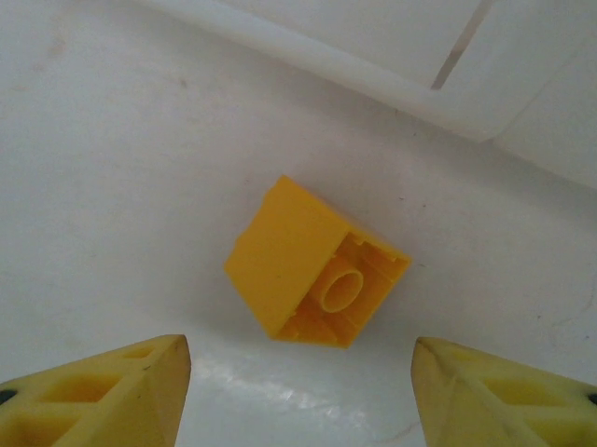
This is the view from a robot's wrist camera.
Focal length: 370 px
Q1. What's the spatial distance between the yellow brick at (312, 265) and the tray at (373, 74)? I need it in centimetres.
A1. Approximately 4.1 cm

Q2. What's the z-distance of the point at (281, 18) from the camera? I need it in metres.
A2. Approximately 0.071 m

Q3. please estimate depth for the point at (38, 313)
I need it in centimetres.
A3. Approximately 12.5 cm

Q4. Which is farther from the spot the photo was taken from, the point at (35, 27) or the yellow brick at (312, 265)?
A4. The point at (35, 27)

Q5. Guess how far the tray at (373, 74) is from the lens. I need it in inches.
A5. Approximately 2.8 in

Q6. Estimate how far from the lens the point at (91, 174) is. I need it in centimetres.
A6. Approximately 11.7 cm

